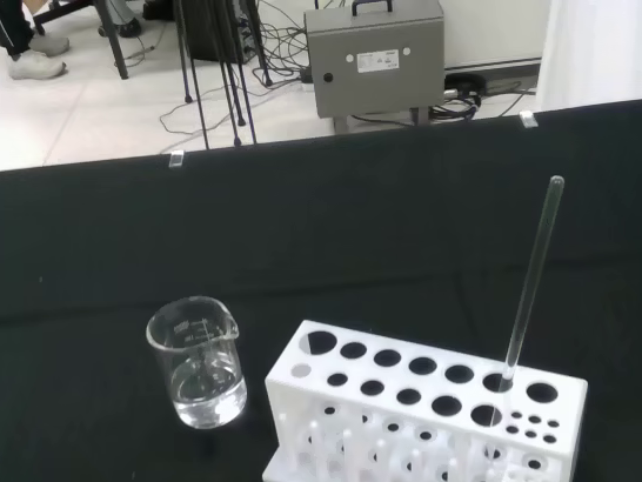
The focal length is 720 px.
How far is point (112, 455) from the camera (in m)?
0.62
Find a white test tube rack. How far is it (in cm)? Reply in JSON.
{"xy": [427, 442], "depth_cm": 51.3}
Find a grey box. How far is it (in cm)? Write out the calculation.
Position in the image: (374, 59)
Opposite edges: (311, 66), (443, 49)
Apparent size = sqrt((443 - 311)**2 + (66 - 49)**2) = 133 px
True size ~ 43.6 cm
Distance from the camera = focal length * true size / apparent size = 720 * 43.6 / 133 = 236.0 cm
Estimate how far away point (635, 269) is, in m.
0.75
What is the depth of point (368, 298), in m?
0.75
